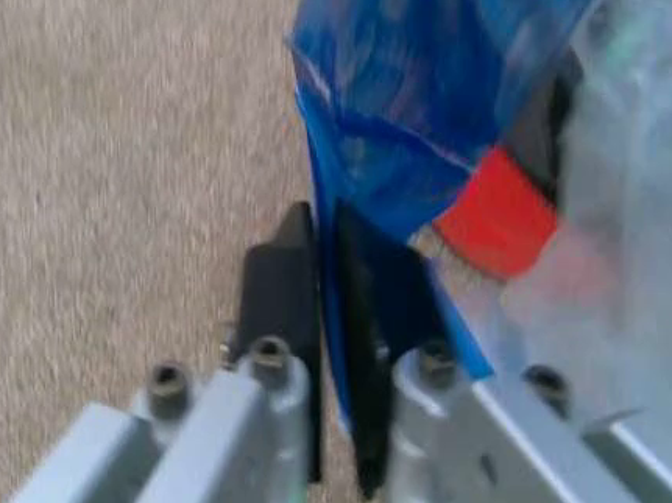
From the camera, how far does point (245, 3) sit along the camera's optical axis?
1.113ft

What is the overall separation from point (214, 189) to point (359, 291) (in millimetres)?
239

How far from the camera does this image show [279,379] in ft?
0.289

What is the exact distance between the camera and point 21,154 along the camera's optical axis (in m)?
0.311

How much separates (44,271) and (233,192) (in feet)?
0.418

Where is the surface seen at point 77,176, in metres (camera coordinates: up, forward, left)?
(0.037, 0.315, 0.170)

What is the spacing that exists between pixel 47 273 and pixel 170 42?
5.52 inches

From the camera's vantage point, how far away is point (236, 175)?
0.330 m

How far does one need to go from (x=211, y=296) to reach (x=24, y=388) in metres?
0.124

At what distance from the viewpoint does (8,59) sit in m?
0.315

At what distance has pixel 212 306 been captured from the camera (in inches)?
12.64

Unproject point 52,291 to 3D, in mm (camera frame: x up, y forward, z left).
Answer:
(-20, 306, 182)

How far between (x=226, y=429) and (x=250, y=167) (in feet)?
0.887

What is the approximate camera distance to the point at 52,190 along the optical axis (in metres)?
0.312

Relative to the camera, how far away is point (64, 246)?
31.0cm

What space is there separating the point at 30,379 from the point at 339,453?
196mm

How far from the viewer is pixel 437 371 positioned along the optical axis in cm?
9.0

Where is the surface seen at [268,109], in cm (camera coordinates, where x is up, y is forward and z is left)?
(7.1, 33.6, 4.5)
